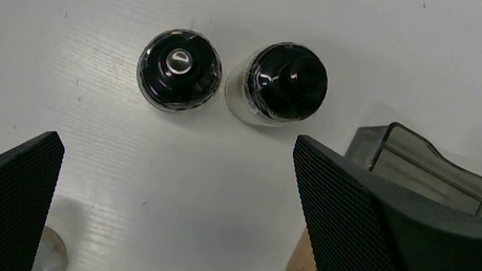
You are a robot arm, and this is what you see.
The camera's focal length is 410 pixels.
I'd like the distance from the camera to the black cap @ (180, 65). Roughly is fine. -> 27 cm.
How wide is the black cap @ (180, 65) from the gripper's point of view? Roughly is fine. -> 6 cm.
